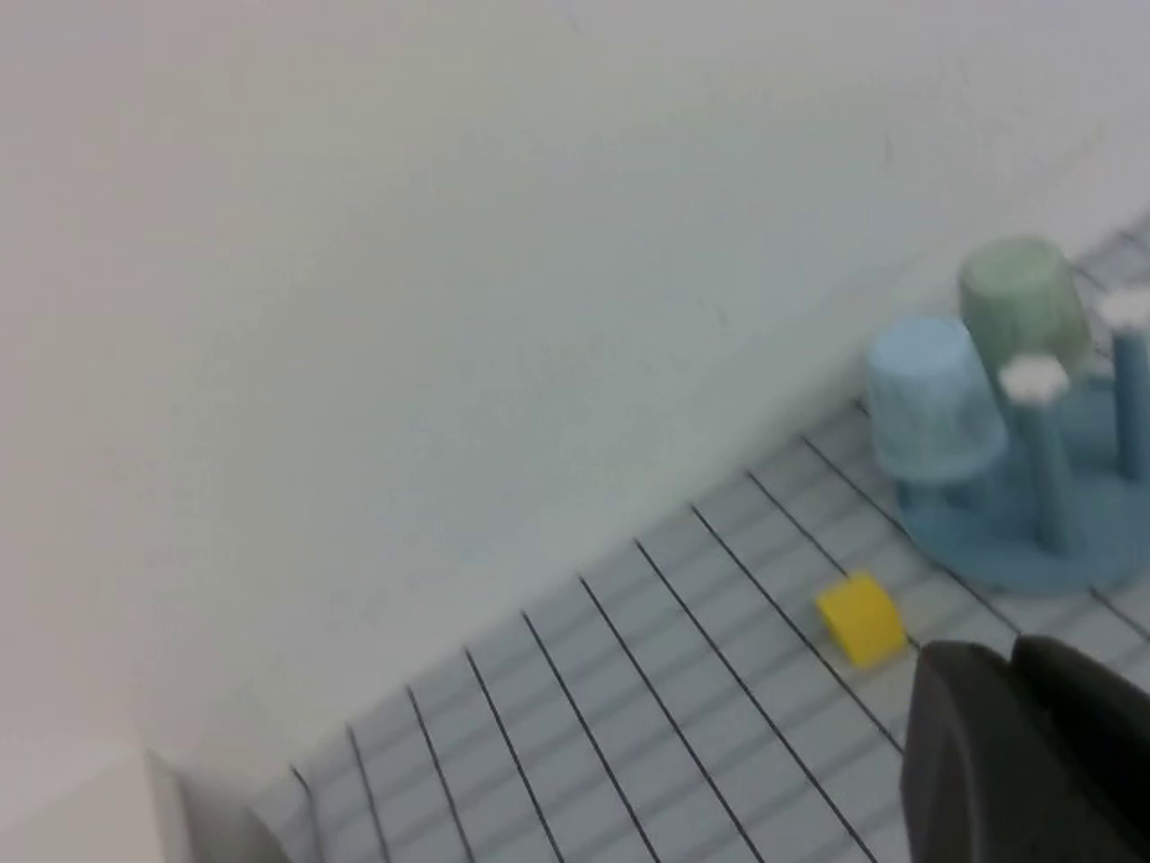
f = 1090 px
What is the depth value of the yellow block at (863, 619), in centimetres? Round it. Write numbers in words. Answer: Sixty-two centimetres.
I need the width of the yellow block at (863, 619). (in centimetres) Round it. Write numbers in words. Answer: Four centimetres.
